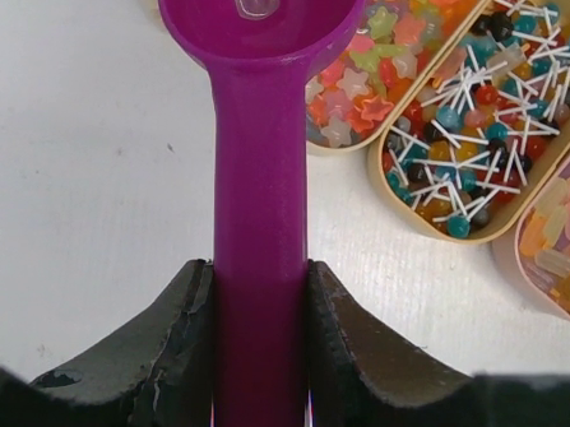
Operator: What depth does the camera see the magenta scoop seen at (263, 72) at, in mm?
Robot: It's about 136 mm away.
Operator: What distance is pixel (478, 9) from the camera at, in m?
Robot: About 0.358 m.
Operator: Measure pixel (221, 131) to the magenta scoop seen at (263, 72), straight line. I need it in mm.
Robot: About 18 mm apart.
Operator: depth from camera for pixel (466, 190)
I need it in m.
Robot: It's about 0.382 m away.
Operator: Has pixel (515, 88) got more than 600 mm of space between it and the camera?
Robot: nope
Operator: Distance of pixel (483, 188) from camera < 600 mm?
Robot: yep
